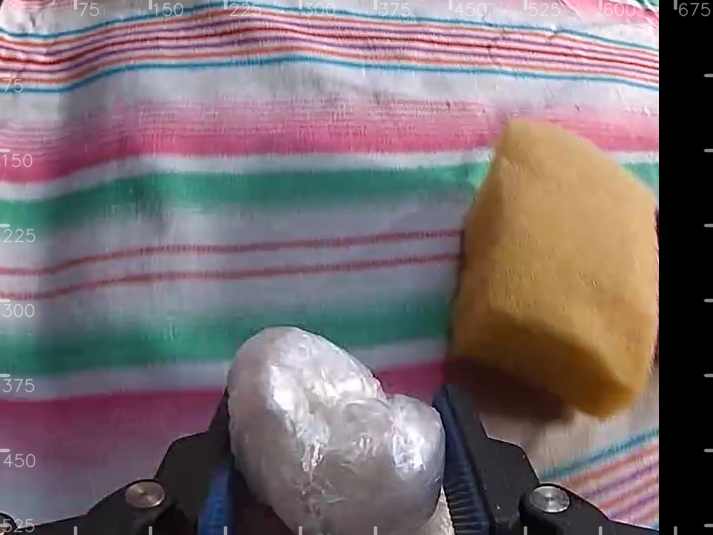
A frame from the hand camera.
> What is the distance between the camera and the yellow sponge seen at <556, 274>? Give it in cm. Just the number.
11.8
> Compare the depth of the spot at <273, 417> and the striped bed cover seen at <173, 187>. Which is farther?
striped bed cover seen at <173, 187>
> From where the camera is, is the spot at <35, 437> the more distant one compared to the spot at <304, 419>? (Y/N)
Y
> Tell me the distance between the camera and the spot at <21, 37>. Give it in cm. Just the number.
16.9
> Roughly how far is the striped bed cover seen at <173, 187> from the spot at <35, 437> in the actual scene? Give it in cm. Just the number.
8.0
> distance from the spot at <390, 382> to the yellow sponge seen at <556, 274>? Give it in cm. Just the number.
5.1
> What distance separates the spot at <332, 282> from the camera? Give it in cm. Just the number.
14.6
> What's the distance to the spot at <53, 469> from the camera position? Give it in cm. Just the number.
11.6
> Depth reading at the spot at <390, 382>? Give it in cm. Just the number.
13.6
